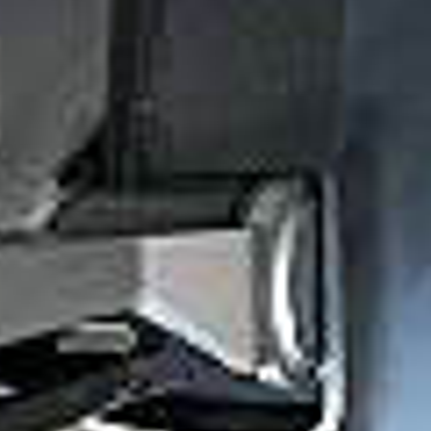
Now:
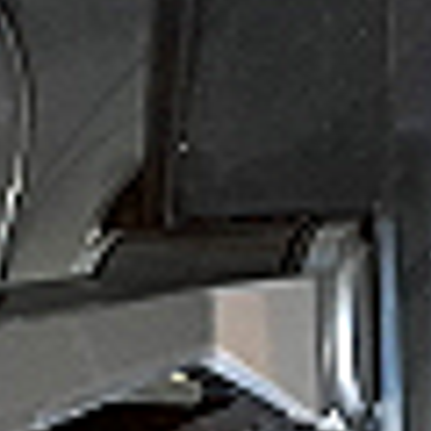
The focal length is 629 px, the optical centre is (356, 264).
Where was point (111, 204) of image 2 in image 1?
[68, 163]
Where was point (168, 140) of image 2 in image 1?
[131, 97]
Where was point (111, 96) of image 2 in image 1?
[72, 54]
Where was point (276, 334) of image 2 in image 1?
[207, 284]
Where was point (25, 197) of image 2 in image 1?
out of view
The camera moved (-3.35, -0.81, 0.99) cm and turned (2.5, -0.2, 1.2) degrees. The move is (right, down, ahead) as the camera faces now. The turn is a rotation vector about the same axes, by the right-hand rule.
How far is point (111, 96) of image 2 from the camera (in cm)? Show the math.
Same point in image 1: (72, 54)
Lens distortion: small
With the camera's turn undone = (72, 54) rotated by (-2.5, 0.2, -1.2) degrees = (74, 90)
Shift in x = 74 - 111 = -37 px
Pixels from centre = 74 - 356 = -282 px
Depth = (focal length * move right - pixels from centre * move ahead) / shift = (629 * (-3.35) - (-282) * 0.99) / (-37) = (-2107.15 - (-279.18)) / (-37) = -1827.97 / (-37) = 49.4 cm
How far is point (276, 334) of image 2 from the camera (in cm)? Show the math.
Same point in image 1: (207, 284)
Lens distortion: small
With the camera's turn undone = (207, 284) rotated by (-2.5, 0.2, -1.2) degrees = (210, 315)
Shift in x = 210 - 276 = -66 px
Pixels from centre = 210 - 356 = -146 px
Depth = (focal length * move right - pixels from centre * move ahead) / shift = (629 * (-3.35) - (-146) * 0.99) / (-66) = (-2107.15 - (-144.54)) / (-66) = -1962.61 / (-66) = 29.7 cm
